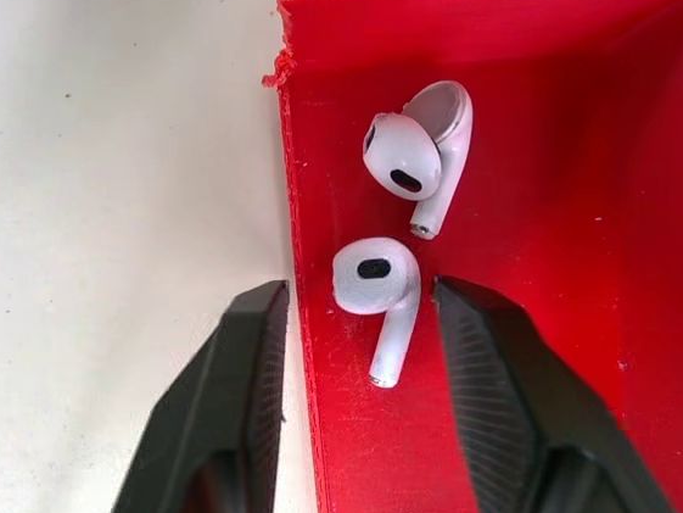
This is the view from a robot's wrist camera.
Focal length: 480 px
### Estimate the distance from the camera to pixel 55,4. [centimetres]
10.7 centimeters

### pixel 71,185 further than 6 centimeters from cam
Reply YES or NO.
YES

### Pixel 74,211 is how far from the camera in centimetres?
11.0 centimeters

### Is the separation between pixel 123,105 and the camera under 30 centimeters? Reply YES or NO.
YES

### Estimate the distance from the camera to pixel 391,441. [centimetres]
11.0 centimeters

### Range to pixel 154,161 in centimetres?
10.9 centimeters

